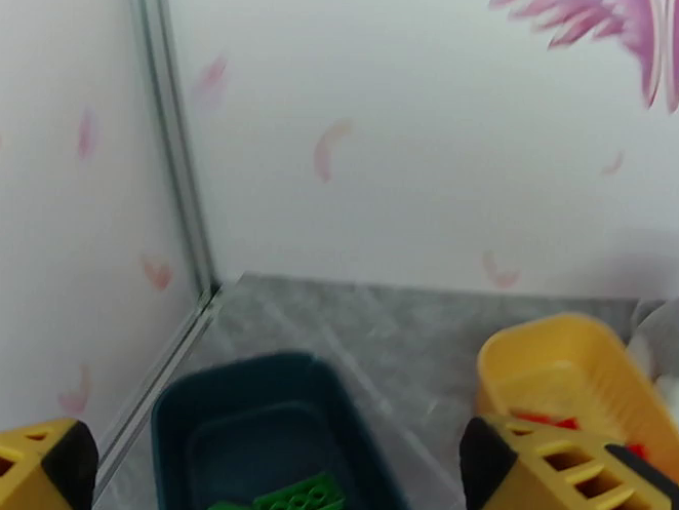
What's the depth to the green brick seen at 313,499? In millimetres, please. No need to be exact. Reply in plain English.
Estimated at 285 millimeters.
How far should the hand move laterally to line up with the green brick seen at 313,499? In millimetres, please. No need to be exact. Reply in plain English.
About 23 millimeters right, I think.
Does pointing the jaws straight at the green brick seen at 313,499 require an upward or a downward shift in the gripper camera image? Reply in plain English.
In the picture, down.
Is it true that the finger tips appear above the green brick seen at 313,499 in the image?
Yes.
